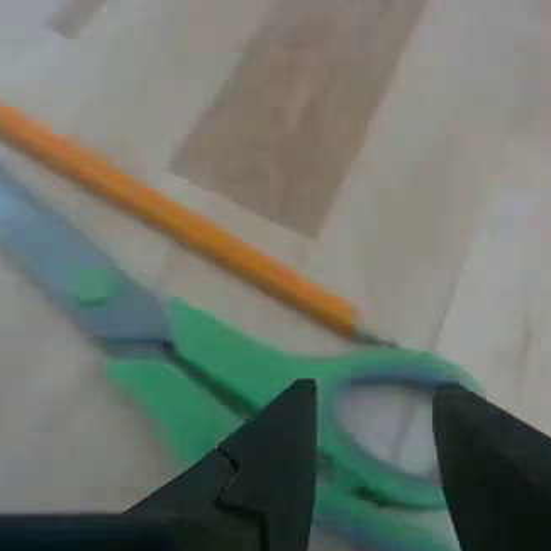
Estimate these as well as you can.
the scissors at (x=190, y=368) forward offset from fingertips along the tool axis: 2.3 cm.
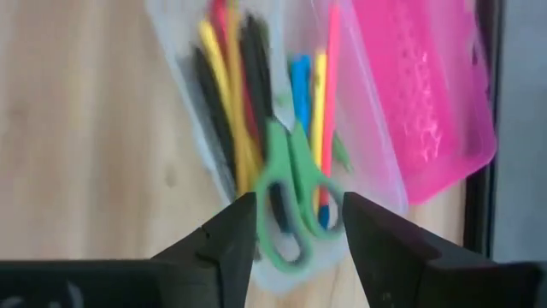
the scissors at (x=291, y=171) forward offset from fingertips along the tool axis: 7.4 cm.
